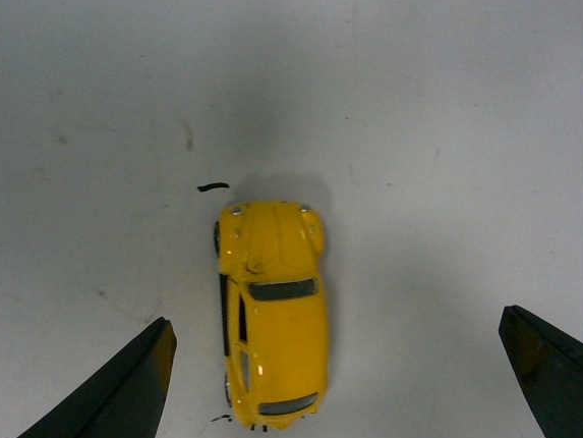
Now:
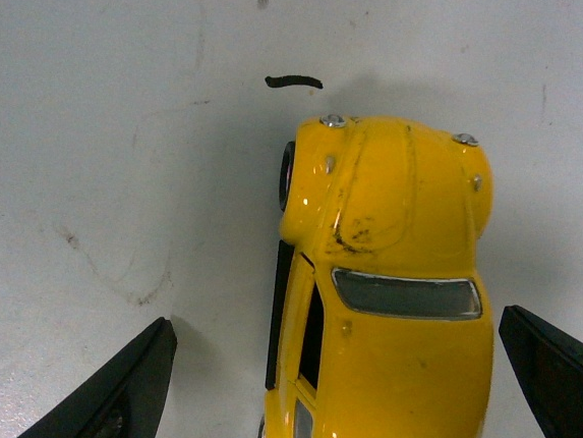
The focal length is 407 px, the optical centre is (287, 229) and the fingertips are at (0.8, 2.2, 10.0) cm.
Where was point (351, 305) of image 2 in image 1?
[258, 299]
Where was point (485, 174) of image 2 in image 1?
[317, 224]
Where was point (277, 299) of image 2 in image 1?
[223, 305]
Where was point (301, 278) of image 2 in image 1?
[233, 291]
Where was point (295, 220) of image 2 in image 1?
[225, 262]
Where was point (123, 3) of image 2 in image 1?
[113, 160]
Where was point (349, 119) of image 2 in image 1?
[244, 206]
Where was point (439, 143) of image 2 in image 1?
[290, 213]
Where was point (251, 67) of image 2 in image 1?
[189, 183]
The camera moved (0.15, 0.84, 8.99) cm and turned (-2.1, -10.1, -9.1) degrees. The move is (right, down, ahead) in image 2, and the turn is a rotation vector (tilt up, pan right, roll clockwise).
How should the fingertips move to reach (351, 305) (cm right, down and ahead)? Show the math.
In image 1: (258, 299)
Lens distortion: small
Without the rotation = (258, 299) rotated by (2.1, 10.1, 9.1) degrees = (320, 284)
Parallax in x = 320 − 351 = -31 px
Pixels from centre = 320 − 287 = 33 px
Depth = (focal length × move right − pixels from centre × move ahead) ÷ parallax = (407 × 0.15 − 33 × 8.99) ÷ (-31) = (61.05 − 296.67) ÷ (-31) = -235.62 ÷ (-31) = 7.6 cm
Right of the camera = (x − centre x) × depth ÷ focal length = (351 − 287) × 7.6 ÷ 407 = 1.2 cm
Down from the camera = (y − centre y) × depth ÷ focal length = (305 − 229) × 7.6 ÷ 407 = 1.4 cm
Offset = (right, down, depth) − fingertips = (1.2, 1.4, 7.6) − (0.8, 2.2, 10.0) = (0.4, -0.8, -2.4) cm
Between the fingers? no
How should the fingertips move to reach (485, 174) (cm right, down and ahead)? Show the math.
In image 1: (317, 224)
Lens distortion: small
Without the rotation = (317, 224) rotated by (2.1, 10.1, 9.1) degrees = (392, 219)
Parallax in x = 392 − 485 = -93 px
Pixels from centre = 392 − 287 = 105 px
Depth = (focal length × move right − pixels from centre × move ahead) ÷ parallax = (407 × 0.15 − 105 × 8.99) ÷ (-93) = (61.05 − 943.95) ÷ (-93) = -882.9 ÷ (-93) = 9.5 cm
Right of the camera = (x − centre x) × depth ÷ focal length = (485 − 287) × 9.5 ÷ 407 = 4.6 cm
Down from the camera = (y − centre y) × depth ÷ focal length = (174 − 229) × 9.5 ÷ 407 = -1.3 cm
Offset = (right, down, depth) − fingertips = (4.6, -1.3, 9.5) − (0.8, 2.2, 10.0) = (3.8, -3.5, -0.5) cm
Between the fingers? no
